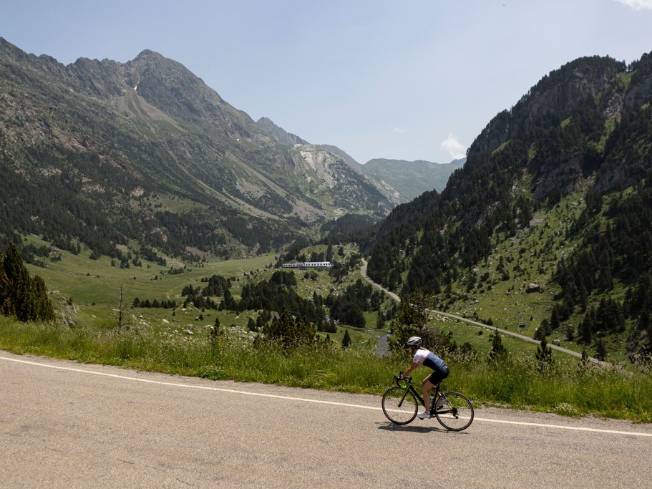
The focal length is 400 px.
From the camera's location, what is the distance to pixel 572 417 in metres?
12.4

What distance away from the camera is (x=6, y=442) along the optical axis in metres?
9.99

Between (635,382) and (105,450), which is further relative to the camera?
(635,382)

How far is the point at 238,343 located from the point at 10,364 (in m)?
9.97

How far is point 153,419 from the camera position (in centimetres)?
1174

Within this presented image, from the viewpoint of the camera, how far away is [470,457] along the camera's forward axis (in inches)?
365

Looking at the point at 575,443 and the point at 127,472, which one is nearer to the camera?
the point at 127,472

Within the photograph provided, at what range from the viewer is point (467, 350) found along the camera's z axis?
18.7 m

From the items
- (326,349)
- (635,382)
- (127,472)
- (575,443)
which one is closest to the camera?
(127,472)

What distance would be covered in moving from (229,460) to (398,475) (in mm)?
3800

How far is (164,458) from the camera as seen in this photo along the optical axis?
9.19m

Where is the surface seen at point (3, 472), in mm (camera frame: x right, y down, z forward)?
(-6791, 4815, 8518)

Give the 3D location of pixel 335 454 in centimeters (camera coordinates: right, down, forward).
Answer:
(23, 497, 934)

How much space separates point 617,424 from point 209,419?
1227cm

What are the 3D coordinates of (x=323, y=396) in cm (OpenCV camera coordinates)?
(-7, 553, 1435)

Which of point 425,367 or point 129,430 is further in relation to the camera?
point 425,367

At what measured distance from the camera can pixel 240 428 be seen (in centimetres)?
1108

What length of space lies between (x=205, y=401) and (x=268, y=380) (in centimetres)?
314

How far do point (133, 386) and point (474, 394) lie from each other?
12.7 m

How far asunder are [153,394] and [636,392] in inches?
653

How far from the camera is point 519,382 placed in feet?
46.8

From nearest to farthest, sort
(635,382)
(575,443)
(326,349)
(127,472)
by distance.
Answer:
(127,472)
(575,443)
(635,382)
(326,349)

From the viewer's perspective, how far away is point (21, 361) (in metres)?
18.6
